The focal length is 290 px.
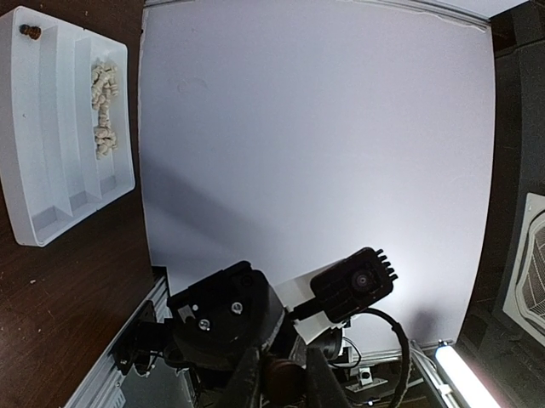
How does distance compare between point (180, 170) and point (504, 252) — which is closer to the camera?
point (180, 170)

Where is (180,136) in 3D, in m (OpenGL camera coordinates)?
(-0.239, 0.183, -0.643)

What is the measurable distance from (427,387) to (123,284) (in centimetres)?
77.9

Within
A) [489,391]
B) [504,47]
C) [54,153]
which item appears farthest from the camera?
[504,47]

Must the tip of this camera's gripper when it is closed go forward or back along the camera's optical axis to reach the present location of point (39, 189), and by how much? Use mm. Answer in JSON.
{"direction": "forward", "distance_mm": 183}

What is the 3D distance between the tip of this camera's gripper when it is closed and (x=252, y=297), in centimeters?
7.0

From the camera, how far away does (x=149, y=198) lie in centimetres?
67.0

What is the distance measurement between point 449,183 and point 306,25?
0.560 m

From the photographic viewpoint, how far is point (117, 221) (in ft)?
1.615

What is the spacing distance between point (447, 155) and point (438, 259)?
0.984ft

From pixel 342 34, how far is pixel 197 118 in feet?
1.357

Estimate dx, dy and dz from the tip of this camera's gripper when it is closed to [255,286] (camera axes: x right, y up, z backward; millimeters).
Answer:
(-16, 9, -74)

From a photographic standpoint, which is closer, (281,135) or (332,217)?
(281,135)

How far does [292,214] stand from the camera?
2.283ft

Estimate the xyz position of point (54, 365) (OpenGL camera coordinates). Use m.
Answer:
(-0.305, -0.208, -0.266)

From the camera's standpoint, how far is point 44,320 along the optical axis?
26.8cm

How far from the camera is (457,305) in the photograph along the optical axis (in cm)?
78.3

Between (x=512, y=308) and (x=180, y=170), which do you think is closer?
(x=180, y=170)

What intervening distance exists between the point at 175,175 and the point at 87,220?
0.966 feet

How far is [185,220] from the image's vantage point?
68.7 cm

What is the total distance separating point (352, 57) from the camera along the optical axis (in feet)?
2.030

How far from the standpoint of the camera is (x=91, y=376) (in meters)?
0.340

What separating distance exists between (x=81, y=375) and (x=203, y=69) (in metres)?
0.673

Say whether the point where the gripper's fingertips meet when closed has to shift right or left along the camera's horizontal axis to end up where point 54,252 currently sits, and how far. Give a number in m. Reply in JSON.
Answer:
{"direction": "left", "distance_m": 0.311}

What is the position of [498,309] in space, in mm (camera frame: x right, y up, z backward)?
(1883, -840, -1885)

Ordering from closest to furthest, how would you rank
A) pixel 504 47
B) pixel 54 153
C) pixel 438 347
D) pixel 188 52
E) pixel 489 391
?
pixel 54 153
pixel 489 391
pixel 188 52
pixel 438 347
pixel 504 47

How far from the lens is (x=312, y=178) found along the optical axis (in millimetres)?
679
